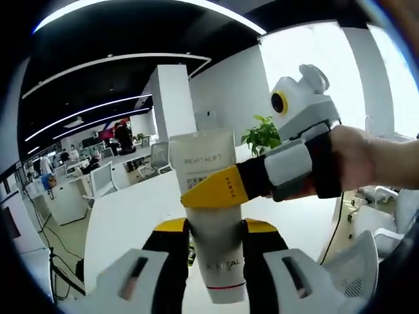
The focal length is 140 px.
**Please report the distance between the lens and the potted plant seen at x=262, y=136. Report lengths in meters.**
0.95 meters.

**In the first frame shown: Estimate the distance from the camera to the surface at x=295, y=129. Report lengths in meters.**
0.12 meters.

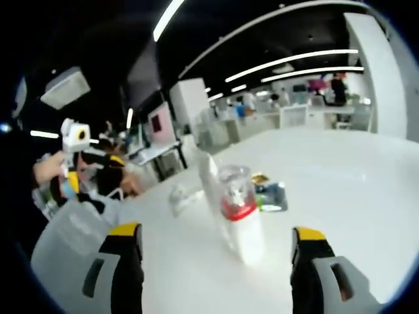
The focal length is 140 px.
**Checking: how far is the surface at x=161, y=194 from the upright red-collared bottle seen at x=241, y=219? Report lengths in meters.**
0.46 meters.

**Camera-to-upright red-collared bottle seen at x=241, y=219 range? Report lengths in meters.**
0.14 meters.

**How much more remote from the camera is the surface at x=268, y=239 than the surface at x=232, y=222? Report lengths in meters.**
0.07 meters.

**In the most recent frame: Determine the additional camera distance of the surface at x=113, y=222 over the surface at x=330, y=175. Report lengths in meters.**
0.21 meters.

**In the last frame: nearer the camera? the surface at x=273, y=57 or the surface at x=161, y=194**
The surface at x=161, y=194.

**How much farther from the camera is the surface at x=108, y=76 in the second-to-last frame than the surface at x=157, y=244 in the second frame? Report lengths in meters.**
1.88 meters.

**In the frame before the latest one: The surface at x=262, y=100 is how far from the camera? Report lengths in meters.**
2.38 meters.

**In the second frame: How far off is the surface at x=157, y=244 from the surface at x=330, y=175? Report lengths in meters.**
0.50 meters.

